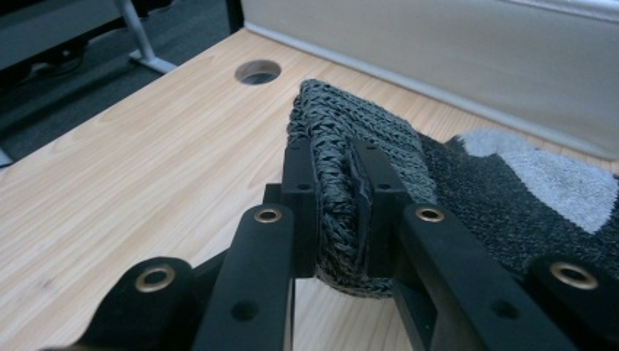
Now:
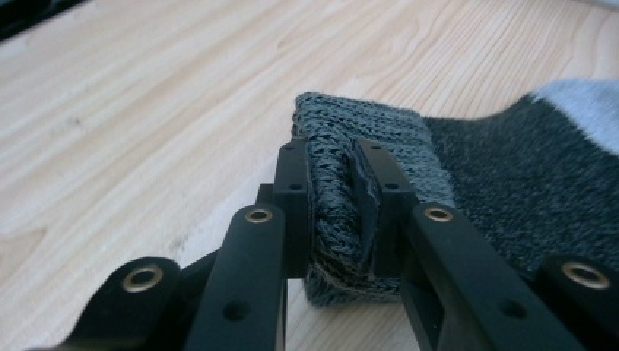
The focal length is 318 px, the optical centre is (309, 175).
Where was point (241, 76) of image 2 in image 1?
[213, 224]
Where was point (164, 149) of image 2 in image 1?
hidden
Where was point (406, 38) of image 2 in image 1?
hidden
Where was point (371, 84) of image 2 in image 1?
hidden
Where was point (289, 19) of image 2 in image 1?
[259, 154]
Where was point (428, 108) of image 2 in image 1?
hidden
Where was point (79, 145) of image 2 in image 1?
[46, 315]
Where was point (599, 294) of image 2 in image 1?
on the gripper
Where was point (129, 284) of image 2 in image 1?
on the gripper
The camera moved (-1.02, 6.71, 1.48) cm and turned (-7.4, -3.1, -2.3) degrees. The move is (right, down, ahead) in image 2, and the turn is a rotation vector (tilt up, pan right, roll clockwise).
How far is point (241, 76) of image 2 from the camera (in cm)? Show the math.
Same point in image 1: (213, 224)
Lens distortion: small
With the camera's turn undone = (213, 224) rotated by (7.4, 3.1, 2.3) degrees = (231, 179)
Shift in y = 179 − 76 = 103 px
Pixels from centre = 179 − 175 = 4 px
Depth = (focal length × move down − pixels from centre × move ahead) ÷ shift = (318 × 6.71 − 4 × 1.48) ÷ 103 = (2133.78 − 5.92) ÷ 103 = 2127.86 ÷ 103 = 20.7 cm
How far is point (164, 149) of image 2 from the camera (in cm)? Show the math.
Same point in image 1: hidden, so can't triangulate
Depth by eye ≈ 17.6 cm
